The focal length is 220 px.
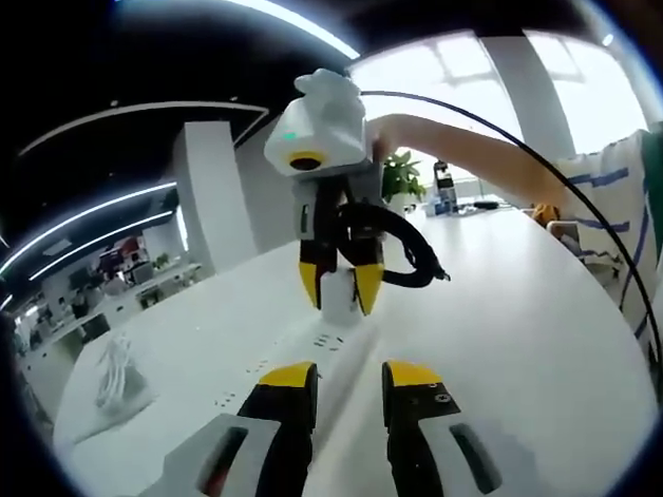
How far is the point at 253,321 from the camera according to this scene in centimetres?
29.4

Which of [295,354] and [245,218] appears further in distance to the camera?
[245,218]

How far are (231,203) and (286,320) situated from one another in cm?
258.4

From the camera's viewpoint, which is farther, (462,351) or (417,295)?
(417,295)

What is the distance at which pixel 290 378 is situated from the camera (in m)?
0.088

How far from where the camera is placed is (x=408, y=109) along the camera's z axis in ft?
6.168

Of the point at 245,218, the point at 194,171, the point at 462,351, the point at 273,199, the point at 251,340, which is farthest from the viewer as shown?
the point at 273,199

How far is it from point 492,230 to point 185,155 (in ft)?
9.427

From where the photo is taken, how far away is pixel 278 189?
10.167 feet

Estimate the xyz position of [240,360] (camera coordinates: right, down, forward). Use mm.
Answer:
(-101, 120, 206)

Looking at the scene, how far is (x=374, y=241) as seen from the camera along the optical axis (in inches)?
7.73

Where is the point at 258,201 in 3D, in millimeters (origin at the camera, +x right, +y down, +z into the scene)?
(-1181, -766, 3397)

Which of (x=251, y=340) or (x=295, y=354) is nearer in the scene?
(x=295, y=354)

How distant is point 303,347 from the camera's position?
0.194 m

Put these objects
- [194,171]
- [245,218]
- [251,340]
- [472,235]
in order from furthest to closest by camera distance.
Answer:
[245,218] > [194,171] > [472,235] > [251,340]

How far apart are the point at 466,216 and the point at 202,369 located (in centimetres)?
82.3

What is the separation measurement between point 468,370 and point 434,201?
0.832 metres

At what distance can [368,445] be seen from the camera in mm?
97

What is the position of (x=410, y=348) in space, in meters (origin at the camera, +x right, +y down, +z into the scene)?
(0.072, 0.092, 0.181)

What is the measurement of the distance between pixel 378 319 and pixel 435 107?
2.321 m

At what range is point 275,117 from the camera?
2790 mm

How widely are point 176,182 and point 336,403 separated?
313.6 centimetres

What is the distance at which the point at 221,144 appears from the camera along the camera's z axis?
2.377 meters
